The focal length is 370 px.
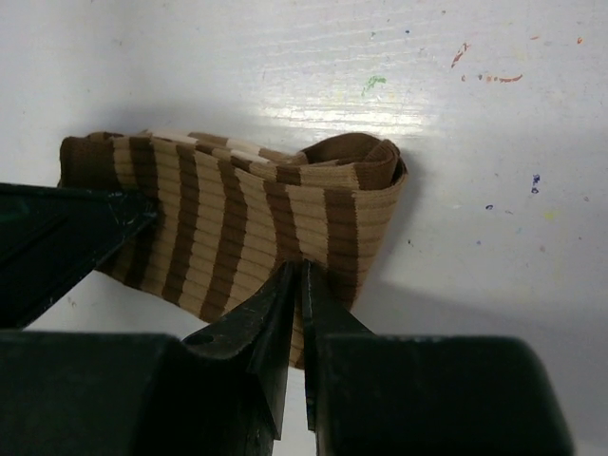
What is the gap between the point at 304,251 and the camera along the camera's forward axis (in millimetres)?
148

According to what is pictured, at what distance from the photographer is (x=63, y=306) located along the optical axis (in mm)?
243

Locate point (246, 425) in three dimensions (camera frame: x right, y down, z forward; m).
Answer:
(-0.014, 0.041, 0.077)

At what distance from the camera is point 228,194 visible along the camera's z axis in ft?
0.52

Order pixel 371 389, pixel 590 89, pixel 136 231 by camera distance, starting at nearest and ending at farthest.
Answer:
pixel 371 389, pixel 590 89, pixel 136 231

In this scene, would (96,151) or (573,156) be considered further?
(96,151)

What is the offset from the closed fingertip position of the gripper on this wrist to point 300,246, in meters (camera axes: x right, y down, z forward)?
(0.001, -0.010, -0.001)

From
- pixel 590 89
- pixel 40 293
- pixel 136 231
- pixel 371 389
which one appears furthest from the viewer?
pixel 136 231

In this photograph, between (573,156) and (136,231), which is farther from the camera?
(136,231)

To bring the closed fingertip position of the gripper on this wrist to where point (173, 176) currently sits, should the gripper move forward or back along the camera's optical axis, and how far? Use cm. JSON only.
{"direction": "forward", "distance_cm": 2.4}

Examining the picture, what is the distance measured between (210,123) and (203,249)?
60 mm

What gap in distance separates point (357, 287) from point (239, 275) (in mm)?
54

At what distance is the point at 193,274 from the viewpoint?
0.579 feet

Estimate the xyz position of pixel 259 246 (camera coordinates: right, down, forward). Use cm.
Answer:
(-2.2, 0.9, 15.8)

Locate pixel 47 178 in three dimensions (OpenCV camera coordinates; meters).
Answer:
(-0.170, -0.031, 0.237)

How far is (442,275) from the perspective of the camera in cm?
14.1

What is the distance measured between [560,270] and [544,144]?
4.2 cm

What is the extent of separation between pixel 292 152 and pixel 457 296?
89mm

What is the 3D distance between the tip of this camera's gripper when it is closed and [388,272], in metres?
0.04

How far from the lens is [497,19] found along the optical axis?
0.12m

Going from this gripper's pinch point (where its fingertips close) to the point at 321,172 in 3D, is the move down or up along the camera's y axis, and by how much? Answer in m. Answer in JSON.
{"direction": "up", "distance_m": 0.038}

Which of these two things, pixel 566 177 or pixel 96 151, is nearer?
pixel 566 177

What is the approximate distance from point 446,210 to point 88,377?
128mm

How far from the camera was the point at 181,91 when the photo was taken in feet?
0.61

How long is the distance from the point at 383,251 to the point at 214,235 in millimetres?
75

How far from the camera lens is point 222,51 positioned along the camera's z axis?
172mm

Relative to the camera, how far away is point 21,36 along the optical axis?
0.23m
